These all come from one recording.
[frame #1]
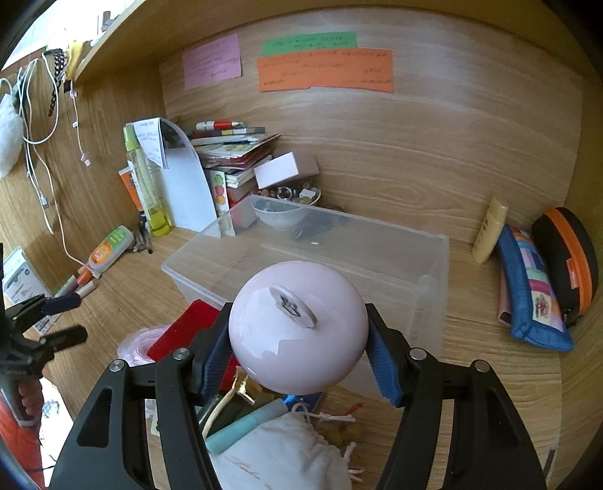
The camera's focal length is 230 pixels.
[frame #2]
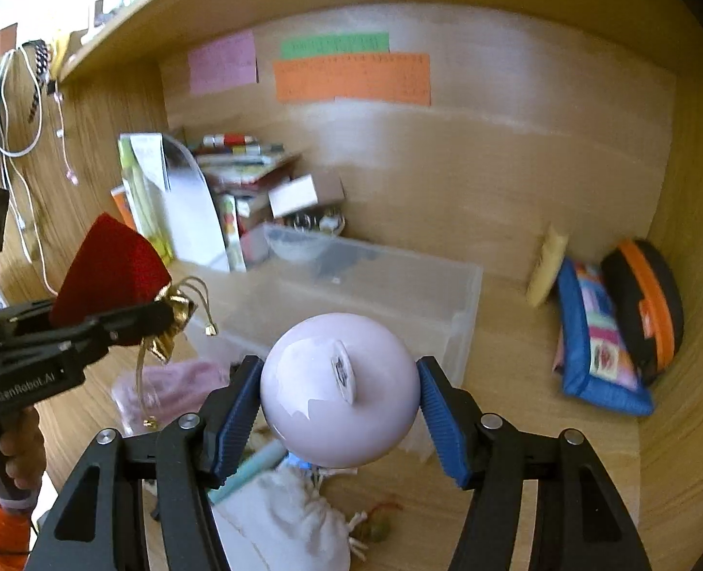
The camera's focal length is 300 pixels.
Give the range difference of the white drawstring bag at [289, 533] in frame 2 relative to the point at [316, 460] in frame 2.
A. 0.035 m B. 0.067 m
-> A
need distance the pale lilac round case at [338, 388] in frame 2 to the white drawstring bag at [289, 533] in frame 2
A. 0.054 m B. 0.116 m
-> B
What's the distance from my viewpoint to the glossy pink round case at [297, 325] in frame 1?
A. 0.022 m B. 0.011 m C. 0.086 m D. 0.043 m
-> C
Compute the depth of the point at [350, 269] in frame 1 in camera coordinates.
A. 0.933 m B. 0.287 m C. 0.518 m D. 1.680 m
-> B
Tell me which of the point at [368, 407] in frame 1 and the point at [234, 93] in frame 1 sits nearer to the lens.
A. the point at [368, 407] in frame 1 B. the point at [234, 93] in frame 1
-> A
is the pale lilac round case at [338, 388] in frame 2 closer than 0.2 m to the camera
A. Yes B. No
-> A
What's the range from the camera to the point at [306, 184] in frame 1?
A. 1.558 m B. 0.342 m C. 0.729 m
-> B
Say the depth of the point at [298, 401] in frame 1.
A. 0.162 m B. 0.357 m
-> A
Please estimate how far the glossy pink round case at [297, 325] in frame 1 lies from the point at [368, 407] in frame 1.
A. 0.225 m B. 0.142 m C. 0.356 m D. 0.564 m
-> B
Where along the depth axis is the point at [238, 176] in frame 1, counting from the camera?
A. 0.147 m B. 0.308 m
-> B
